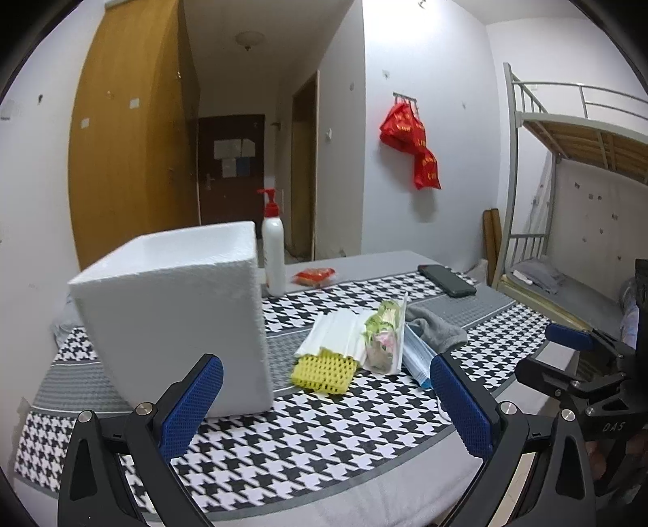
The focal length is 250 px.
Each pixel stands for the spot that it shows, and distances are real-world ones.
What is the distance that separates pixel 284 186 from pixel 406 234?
80.21 inches

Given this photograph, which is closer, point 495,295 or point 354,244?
point 495,295

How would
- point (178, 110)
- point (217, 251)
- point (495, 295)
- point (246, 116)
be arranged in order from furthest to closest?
point (246, 116) > point (178, 110) > point (495, 295) > point (217, 251)

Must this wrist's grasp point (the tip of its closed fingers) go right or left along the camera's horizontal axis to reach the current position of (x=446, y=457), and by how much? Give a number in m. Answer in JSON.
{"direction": "right", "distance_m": 0.111}

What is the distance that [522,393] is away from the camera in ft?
0.722

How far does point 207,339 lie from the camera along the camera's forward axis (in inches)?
6.90

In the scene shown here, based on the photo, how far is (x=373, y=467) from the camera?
0.170 m

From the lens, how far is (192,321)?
0.545 feet

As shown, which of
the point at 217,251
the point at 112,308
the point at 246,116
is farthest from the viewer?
the point at 246,116

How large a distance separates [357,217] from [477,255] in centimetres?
139.3

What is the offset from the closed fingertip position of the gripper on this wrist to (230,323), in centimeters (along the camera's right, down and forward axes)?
(-7.1, -0.4, 4.6)

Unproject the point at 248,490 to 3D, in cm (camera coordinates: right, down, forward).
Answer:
(-6.4, 17.0, 14.3)

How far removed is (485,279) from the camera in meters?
1.999

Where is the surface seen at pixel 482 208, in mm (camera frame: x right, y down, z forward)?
(1451, -680, 1919)

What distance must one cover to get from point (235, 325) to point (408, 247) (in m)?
1.697

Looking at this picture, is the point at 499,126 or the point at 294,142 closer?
the point at 499,126

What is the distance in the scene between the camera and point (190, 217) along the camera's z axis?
2649 millimetres

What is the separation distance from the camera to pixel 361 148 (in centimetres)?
137.1

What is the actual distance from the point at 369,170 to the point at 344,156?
0.310 m

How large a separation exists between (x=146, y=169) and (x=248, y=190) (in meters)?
2.705

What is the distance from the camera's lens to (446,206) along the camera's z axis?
173.0cm

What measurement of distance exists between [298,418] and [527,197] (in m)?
2.543

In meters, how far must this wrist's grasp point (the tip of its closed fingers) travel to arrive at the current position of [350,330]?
0.213

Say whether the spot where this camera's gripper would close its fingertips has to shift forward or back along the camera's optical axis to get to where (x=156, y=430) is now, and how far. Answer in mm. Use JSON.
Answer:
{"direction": "back", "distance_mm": 76}

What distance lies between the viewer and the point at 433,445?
18.3 centimetres

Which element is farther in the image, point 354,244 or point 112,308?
point 354,244

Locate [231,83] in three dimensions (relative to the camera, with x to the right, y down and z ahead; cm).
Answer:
(-143.1, -301.8, 269.5)
